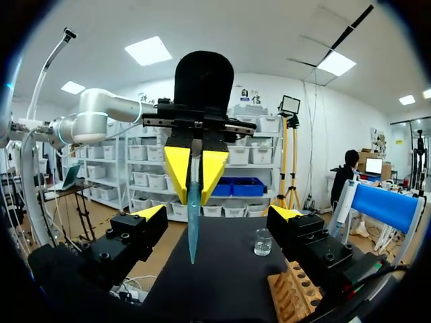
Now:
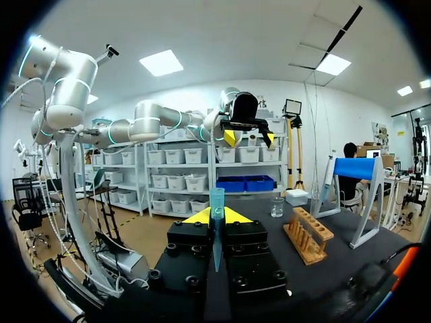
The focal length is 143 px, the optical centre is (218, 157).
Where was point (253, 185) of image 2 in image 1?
[240, 189]
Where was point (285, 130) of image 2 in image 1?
[280, 130]
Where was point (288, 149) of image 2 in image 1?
[282, 151]
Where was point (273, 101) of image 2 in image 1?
[269, 98]
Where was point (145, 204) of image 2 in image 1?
[126, 202]
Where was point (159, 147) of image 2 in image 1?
[142, 142]
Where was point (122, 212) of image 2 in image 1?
[103, 209]
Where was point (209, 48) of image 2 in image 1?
[201, 35]
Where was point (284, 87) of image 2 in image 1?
[281, 84]
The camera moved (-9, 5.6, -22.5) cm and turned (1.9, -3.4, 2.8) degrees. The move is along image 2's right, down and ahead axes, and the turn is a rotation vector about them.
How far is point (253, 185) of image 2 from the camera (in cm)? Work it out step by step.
In image 1: (240, 189)
Lens distortion: small
Without the rotation = (240, 189) rotated by (-1.9, 3.4, -2.8) degrees = (251, 193)
Parallax in y = 193 − 185 = 8 px, too small to triangulate
Estimated depth ≈ 195.9 cm
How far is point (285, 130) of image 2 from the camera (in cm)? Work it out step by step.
In image 1: (280, 130)
Lens distortion: too large to triangulate
Estimated depth ≈ 198.8 cm
